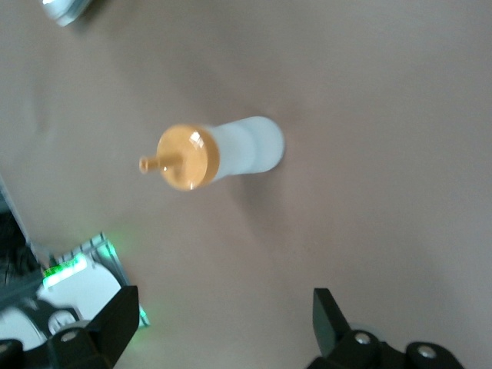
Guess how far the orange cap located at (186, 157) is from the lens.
around 9.5 inches

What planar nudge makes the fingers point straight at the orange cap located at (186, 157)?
left by 1.5 inches and up by 2.9 inches

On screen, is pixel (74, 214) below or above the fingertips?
above

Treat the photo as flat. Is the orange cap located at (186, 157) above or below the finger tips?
above

